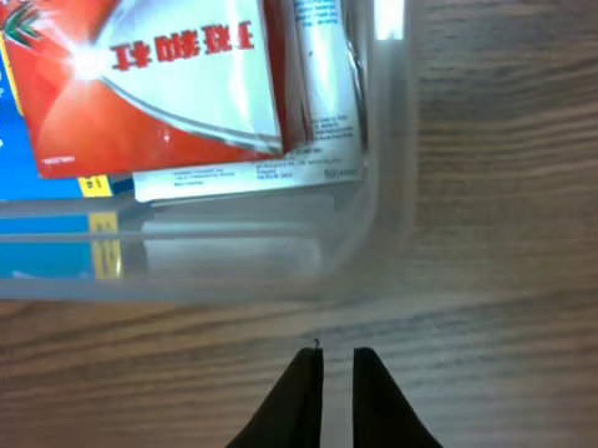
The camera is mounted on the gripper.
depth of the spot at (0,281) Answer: About 235mm from the camera.
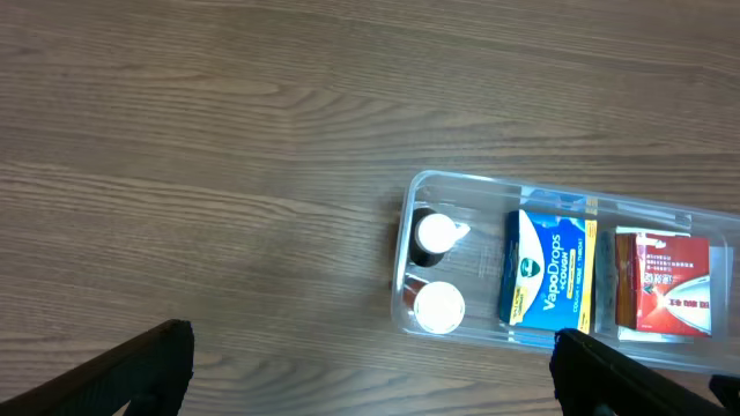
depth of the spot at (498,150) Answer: About 415mm from the camera.
